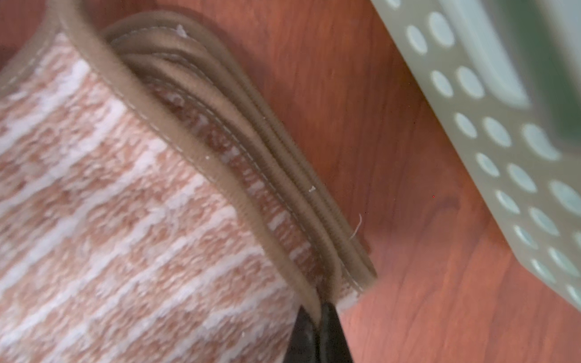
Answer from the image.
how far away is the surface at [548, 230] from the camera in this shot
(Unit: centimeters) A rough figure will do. 8 centimeters, roughly.
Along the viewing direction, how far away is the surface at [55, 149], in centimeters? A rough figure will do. Roughly 9 centimeters.
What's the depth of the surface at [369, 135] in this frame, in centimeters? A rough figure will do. Looks like 11 centimeters.
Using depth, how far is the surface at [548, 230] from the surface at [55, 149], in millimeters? 140 millimeters or so.
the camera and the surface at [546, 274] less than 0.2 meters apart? yes
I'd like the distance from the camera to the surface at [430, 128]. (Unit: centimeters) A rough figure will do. Estimated at 11 centimeters.
